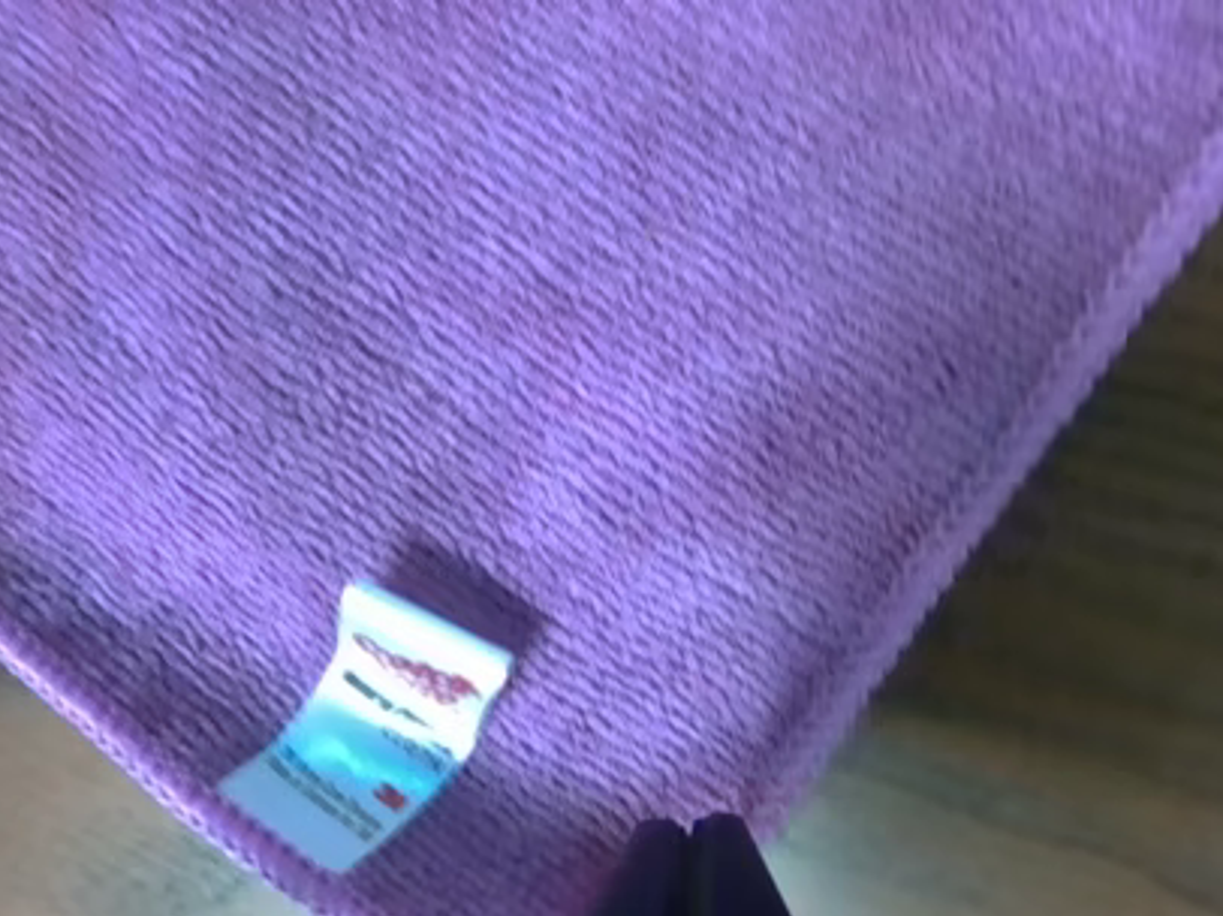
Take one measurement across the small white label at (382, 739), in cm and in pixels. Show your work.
True span ~ 2.1 cm
Endpoints: (311, 694), (446, 780)
Span in pixels = sqrt((446 - 311)**2 + (780 - 694)**2) = 160 px
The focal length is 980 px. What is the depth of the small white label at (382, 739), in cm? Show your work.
Depth = focal length * true span / span in pixels = 980 * 2.1 / 160 = 12.9 cm
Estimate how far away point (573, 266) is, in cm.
10.9
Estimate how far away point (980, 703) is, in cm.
11.3
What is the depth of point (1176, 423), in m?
0.104
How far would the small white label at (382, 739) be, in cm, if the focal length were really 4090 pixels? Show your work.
Depth = focal length * true span / span in pixels = 4090 * 2.1 / 160 = 53.7 cm
